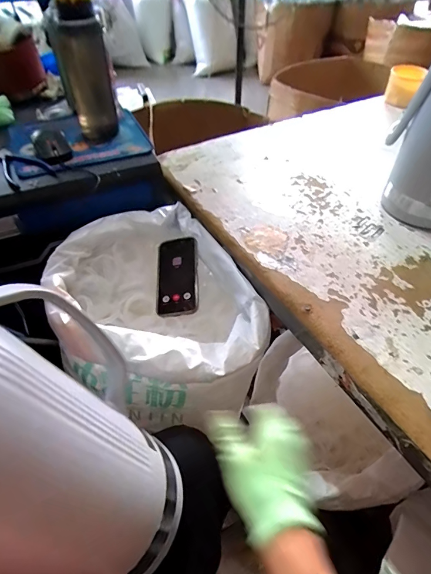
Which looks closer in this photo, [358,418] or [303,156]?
[358,418]

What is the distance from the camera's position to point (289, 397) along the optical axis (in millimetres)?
861

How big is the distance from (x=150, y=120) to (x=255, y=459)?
153.8 centimetres

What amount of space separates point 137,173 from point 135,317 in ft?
0.947

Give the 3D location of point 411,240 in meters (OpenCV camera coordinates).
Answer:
(0.365, -0.087, 0.672)

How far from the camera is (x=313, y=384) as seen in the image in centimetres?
84.2

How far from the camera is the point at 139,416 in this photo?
614 mm

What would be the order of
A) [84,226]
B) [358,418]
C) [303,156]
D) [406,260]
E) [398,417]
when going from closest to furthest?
[398,417] < [406,260] < [84,226] < [358,418] < [303,156]

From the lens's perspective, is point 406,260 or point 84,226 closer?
point 406,260

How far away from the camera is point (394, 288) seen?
1.921ft

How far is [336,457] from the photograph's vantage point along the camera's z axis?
79.3cm

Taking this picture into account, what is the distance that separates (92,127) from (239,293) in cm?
53.8

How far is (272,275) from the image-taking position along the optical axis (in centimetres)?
60.8

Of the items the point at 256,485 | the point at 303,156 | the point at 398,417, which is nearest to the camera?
the point at 256,485

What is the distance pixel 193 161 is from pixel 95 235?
0.328 m

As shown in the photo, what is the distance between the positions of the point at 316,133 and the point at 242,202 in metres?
0.437

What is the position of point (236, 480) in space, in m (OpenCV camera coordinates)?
(0.021, 0.189, 0.351)

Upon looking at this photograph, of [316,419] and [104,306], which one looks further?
[316,419]

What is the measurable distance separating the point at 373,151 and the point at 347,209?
379mm

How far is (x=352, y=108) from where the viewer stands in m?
1.162

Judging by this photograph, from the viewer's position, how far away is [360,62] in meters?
1.847

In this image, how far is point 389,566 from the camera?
568 mm

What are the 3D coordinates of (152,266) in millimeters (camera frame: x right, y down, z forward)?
(-124, -40, 708)
